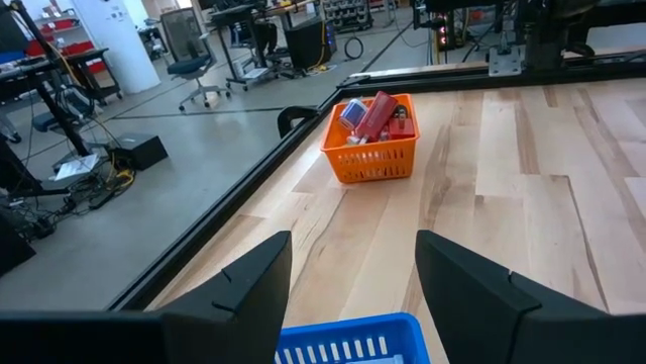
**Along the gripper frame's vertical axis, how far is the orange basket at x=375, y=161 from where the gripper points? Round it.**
Down: 2 inches

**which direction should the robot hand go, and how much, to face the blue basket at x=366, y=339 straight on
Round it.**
Right: 1 inch, down: 4 inches

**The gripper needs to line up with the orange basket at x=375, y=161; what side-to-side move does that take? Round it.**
Right: 2 inches

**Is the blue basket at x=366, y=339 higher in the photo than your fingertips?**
Nope

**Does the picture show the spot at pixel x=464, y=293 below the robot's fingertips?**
Yep

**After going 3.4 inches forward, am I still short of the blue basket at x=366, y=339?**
Nope

